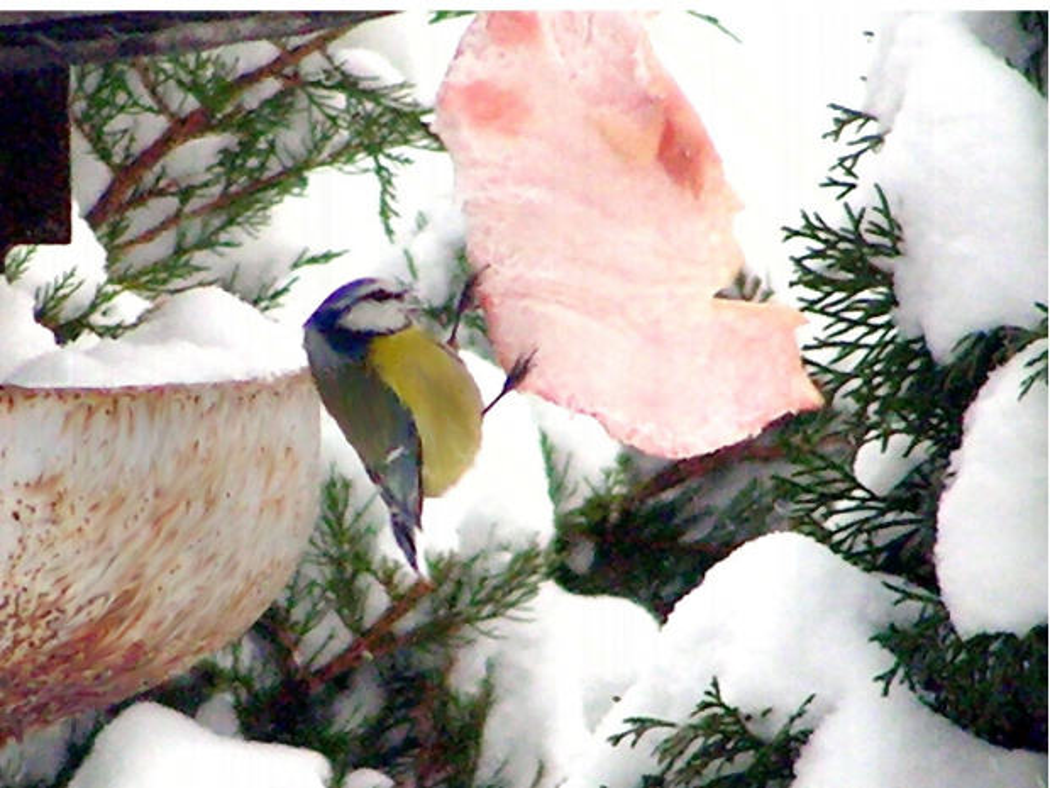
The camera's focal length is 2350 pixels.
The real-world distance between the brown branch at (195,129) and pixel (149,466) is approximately 233 millimeters.
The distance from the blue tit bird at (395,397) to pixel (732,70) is 177 millimeters.
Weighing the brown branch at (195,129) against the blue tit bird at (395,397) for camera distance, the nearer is the blue tit bird.
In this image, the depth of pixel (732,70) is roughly 877 millimeters.
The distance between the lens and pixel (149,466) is 832 millimeters.
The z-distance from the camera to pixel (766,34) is 873 millimeters.
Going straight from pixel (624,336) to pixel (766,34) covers 124 millimeters.
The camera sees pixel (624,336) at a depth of 872 millimeters.
